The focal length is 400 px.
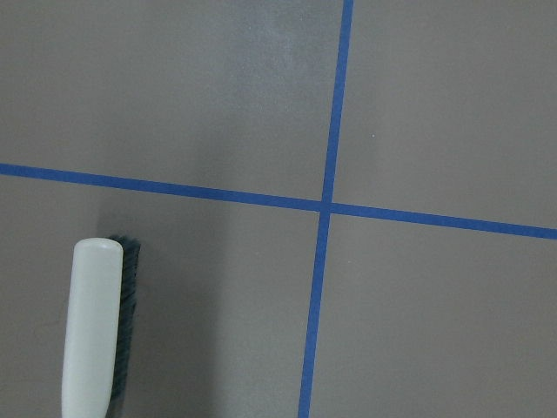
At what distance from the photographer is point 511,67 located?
392 millimetres

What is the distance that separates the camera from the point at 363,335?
36.8cm

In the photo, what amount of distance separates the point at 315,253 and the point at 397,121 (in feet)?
0.48

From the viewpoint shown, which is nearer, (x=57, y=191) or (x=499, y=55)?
(x=57, y=191)

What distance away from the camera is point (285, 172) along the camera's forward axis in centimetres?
37.3

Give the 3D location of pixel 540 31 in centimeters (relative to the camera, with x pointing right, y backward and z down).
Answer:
(25.7, -39.6, -17.4)

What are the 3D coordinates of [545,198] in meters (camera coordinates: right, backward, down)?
(0.255, -0.386, -0.008)

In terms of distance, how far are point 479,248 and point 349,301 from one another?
0.13m

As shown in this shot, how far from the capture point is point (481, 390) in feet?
1.22

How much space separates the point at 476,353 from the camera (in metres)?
0.37

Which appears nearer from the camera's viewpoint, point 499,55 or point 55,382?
point 55,382

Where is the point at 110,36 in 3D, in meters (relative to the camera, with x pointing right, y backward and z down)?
(-0.156, -0.371, -0.158)

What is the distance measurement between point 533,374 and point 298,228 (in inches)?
10.23

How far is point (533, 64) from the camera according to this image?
39.3 centimetres

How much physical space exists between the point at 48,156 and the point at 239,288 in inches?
8.24

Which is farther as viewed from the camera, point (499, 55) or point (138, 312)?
point (499, 55)

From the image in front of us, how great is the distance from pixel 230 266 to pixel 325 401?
148 millimetres

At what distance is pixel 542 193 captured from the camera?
0.39 metres

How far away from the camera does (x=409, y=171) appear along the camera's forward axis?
14.96 inches

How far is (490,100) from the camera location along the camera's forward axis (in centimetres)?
38.9

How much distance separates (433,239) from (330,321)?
123mm
